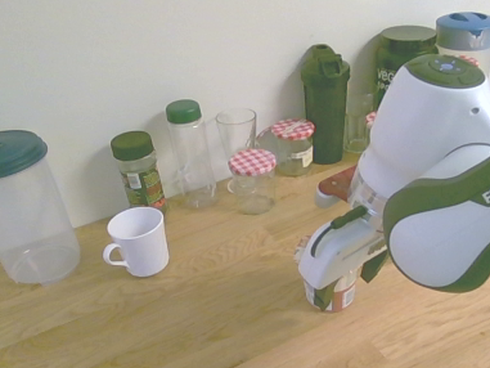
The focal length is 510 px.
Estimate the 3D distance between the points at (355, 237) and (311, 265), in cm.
5.7
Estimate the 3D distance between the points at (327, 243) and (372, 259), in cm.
17.9
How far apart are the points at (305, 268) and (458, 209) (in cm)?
22.9
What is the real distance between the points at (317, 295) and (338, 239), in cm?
15.5
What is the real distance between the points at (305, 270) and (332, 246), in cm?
5.4
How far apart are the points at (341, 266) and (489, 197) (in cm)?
24.3
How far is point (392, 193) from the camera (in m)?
0.50
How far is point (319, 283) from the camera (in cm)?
56.0
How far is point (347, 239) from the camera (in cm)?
53.0
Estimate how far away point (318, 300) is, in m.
0.67
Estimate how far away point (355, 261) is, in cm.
58.9
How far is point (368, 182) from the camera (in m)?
0.51
